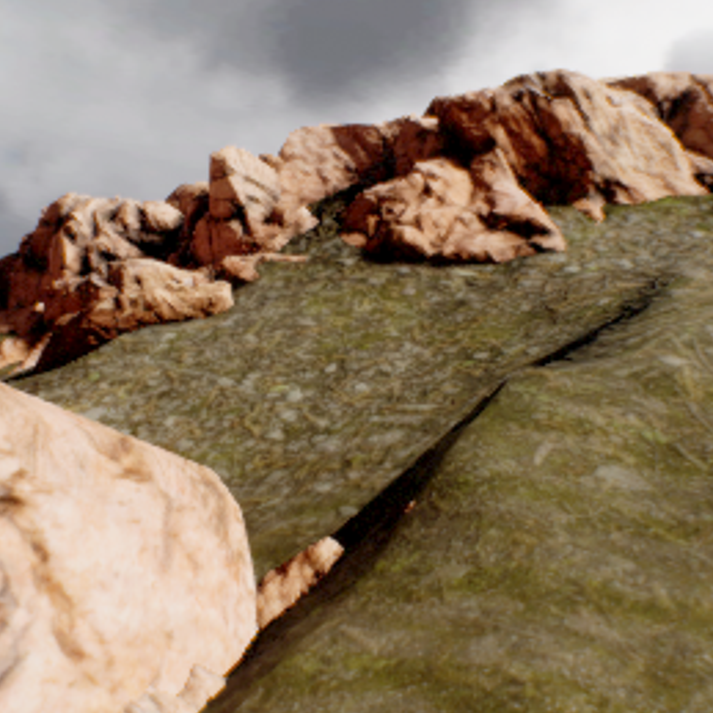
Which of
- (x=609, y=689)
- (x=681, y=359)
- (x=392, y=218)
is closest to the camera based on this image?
(x=609, y=689)

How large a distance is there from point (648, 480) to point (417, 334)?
26.1m

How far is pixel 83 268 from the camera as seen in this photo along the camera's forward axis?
69261mm

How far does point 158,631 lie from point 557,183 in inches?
2083

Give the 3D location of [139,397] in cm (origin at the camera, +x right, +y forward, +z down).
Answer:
(-995, 4003, 182)

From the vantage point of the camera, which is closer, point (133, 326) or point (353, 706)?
point (353, 706)

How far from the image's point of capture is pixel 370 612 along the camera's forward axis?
51.1ft

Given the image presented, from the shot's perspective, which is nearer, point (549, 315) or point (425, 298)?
point (549, 315)

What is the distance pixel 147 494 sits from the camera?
16.6 m

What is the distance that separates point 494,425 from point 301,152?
5252cm

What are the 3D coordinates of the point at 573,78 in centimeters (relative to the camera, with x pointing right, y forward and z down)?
(1581, 6388, -2038)

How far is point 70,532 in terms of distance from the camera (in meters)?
14.0

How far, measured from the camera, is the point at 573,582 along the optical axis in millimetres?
15270

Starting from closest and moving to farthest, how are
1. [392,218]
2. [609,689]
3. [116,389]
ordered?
[609,689] < [116,389] < [392,218]

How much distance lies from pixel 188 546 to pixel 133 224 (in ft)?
192

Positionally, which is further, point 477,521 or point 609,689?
point 477,521

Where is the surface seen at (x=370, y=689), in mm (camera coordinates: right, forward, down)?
(183, 12829, 4745)

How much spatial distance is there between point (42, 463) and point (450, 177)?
5003 centimetres

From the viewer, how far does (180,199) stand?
254 feet

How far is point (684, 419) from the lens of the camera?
21938mm

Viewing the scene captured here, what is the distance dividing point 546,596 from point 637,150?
55514 millimetres

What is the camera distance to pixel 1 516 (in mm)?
12842

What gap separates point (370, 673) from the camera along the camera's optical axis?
1329 centimetres
